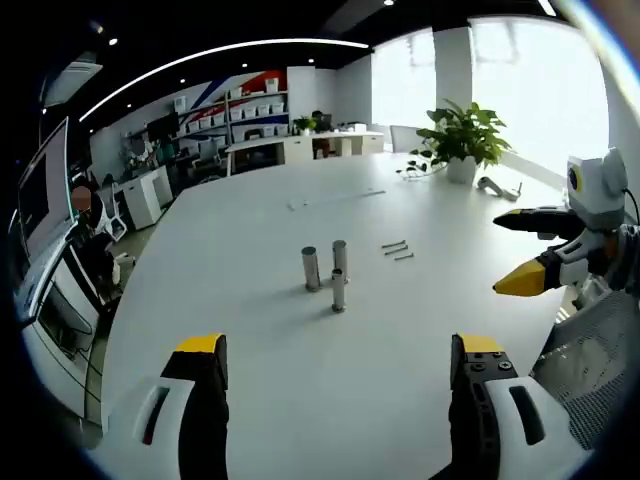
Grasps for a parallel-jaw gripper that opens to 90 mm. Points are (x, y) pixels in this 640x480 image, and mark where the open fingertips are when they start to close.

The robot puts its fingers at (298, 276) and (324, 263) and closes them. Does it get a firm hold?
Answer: Yes

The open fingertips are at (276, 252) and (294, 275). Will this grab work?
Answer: No

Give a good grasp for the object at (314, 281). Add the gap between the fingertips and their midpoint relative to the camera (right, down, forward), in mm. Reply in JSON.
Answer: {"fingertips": [[296, 270], [325, 267]], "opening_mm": 41, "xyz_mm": [-31, 34, 291]}

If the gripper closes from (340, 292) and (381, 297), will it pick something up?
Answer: No

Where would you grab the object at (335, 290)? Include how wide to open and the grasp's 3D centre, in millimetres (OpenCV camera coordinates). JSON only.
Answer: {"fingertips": [[318, 288], [358, 294]], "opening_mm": 50, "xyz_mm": [6, 58, 255]}

